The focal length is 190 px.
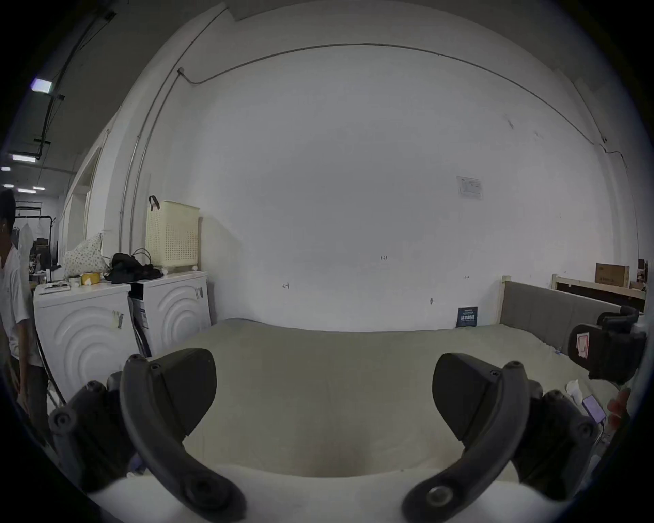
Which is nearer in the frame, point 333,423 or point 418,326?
point 333,423

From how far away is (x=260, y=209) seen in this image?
1.271 meters

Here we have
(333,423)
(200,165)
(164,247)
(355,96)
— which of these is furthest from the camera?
(200,165)

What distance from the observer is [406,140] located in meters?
1.115

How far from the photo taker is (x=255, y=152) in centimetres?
125.5

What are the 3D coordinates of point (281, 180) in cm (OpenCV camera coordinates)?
(-31.9, -56.9, 123.8)

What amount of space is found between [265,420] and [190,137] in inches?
89.81

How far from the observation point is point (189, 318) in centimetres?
101.7

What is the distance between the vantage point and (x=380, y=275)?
118.5cm

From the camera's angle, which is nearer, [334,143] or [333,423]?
[333,423]

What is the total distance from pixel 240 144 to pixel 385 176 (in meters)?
1.158

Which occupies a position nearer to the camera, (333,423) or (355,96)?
(333,423)

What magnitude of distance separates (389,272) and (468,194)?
2.687 feet

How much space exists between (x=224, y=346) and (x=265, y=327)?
35.9cm

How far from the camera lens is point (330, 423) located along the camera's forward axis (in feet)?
1.396

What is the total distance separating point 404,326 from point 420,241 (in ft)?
1.875

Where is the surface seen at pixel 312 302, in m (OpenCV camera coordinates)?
(-0.101, 0.262, 1.249)

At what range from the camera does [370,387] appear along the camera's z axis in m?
0.589

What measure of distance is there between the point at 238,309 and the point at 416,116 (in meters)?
1.999

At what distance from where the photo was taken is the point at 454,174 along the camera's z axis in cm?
108.5

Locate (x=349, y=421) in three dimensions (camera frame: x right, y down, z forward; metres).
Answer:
(0.065, 0.460, 0.431)

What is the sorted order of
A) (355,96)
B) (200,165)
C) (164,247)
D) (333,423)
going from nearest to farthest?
1. (333,423)
2. (164,247)
3. (355,96)
4. (200,165)

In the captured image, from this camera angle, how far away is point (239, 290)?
1.324 m
